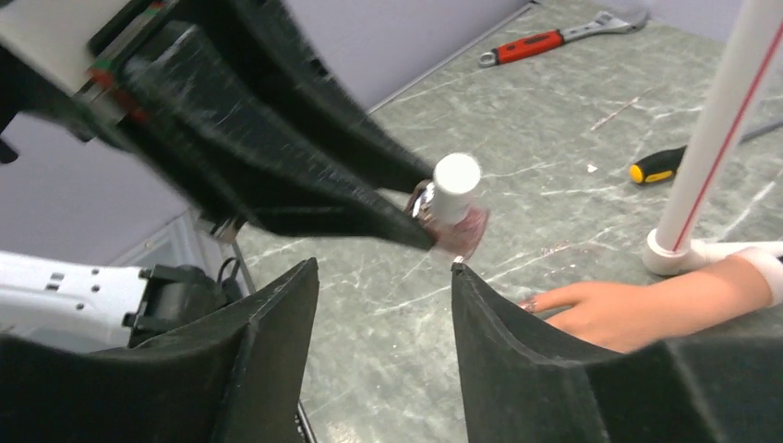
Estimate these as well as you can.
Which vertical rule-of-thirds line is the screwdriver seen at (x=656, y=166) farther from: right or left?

Left

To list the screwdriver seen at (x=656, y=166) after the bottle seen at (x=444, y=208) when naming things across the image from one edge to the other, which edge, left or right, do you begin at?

Left

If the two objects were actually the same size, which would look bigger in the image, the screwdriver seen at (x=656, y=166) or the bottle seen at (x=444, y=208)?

The bottle

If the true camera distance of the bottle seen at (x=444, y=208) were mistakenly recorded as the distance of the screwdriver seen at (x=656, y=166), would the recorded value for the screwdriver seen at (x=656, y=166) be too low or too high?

Too low

